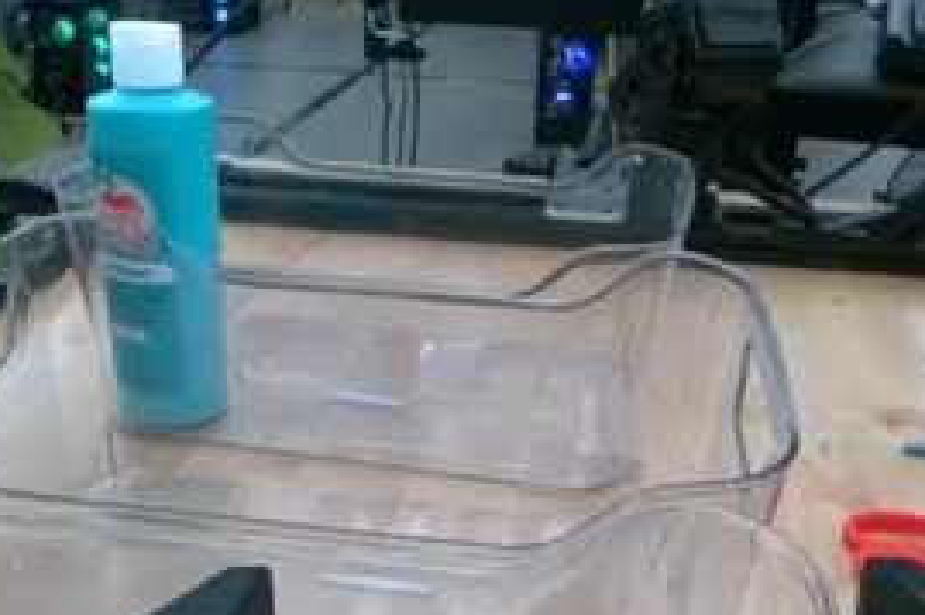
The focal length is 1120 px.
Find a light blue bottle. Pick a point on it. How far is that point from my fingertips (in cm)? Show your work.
Where the fingertips would meet: at (559, 597), depth ≈ 11.0 cm
Light blue bottle: at (153, 118), depth ≈ 42.1 cm
Ahead = object depth − fingertip depth = 42.1 − 11.0 = 31.1 cm
Right of the fingertips ≈ -12.5 cm
Down from the fingertips ≈ -12.7 cm
Distance = √(ahead² + right² + down²) = √(31.1² + (-12.5)² + (-12.7)²) = 35.8 cm
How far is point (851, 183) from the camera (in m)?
1.00
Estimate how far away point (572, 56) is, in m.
1.17
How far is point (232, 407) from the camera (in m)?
0.49
